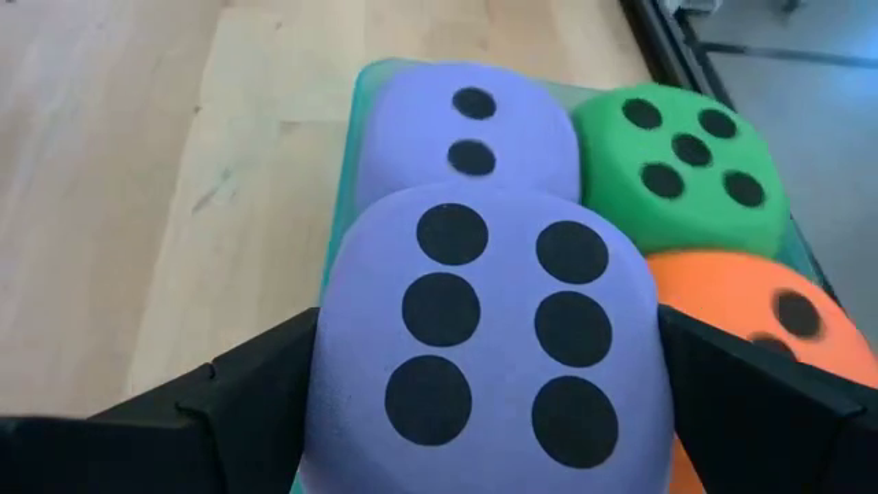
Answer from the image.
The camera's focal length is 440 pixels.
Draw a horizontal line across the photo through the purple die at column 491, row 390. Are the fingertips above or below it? above
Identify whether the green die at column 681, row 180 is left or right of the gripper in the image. right
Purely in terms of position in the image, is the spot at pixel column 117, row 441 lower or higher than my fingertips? lower
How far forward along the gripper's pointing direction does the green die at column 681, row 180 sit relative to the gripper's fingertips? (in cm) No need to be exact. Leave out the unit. 6
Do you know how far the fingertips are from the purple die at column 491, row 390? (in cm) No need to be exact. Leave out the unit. 3
